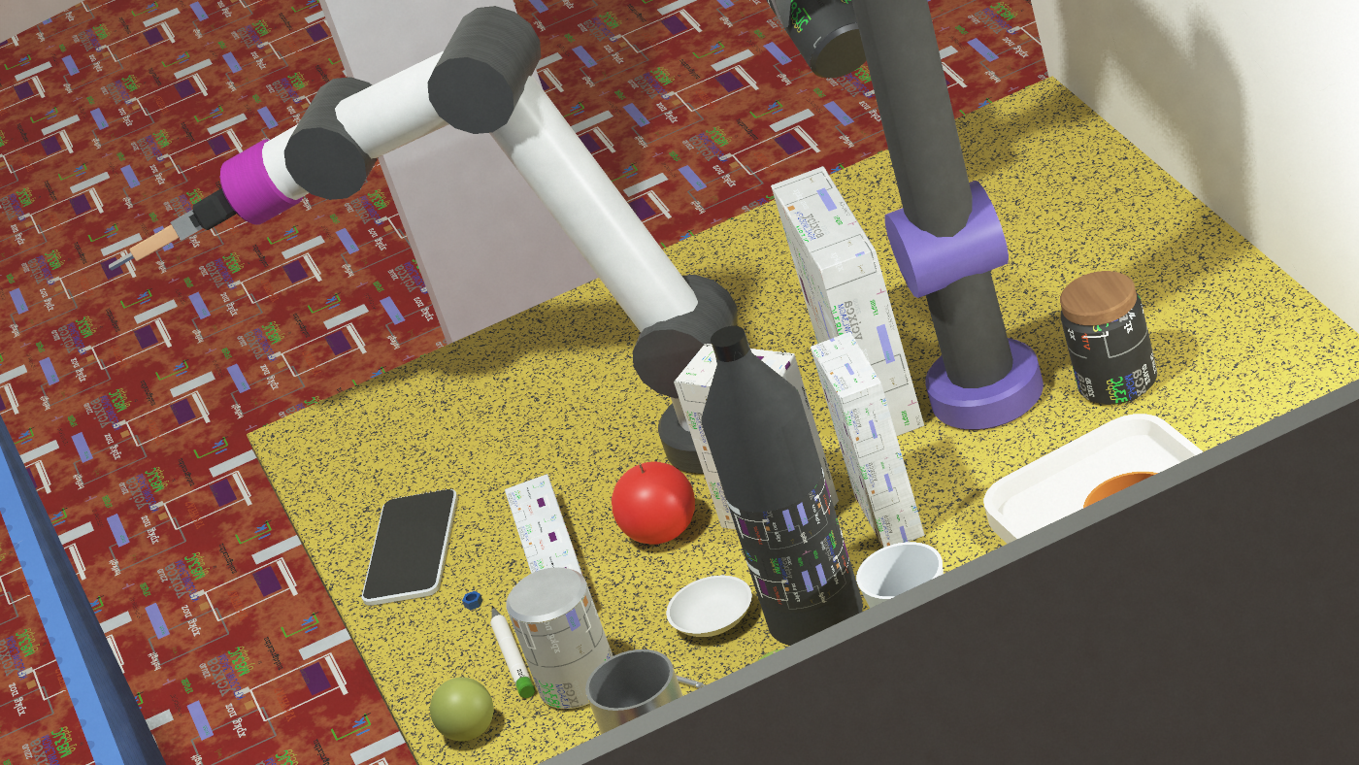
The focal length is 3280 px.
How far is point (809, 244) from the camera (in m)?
3.054
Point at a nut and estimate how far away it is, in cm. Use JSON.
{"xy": [472, 600], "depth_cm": 308.2}
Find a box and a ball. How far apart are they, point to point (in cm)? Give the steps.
Box: pixel (867, 440), depth ≈ 292.3 cm
Ball: pixel (461, 709), depth ≈ 289.2 cm
Offset in the image plane ≈ 43.1 cm
Depth offset = 292.3 − 289.2 = 3.1 cm
Straight-line distance = √(offset in the image plane² + depth offset²) = √(43.1² + 3.1²) = 43.2 cm
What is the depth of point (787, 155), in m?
4.873
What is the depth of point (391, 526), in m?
3.216
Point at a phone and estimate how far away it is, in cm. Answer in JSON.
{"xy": [410, 548], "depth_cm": 317.8}
